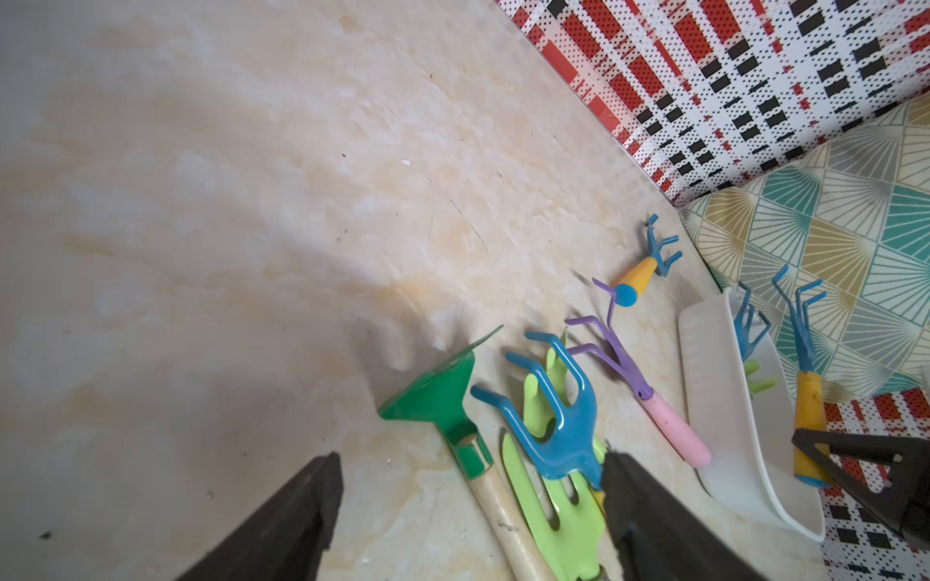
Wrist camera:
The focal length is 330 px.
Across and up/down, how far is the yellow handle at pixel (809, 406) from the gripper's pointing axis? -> Right: 34.0 centimetres, down: 15.9 centimetres.
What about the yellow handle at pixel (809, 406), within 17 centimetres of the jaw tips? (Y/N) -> N.
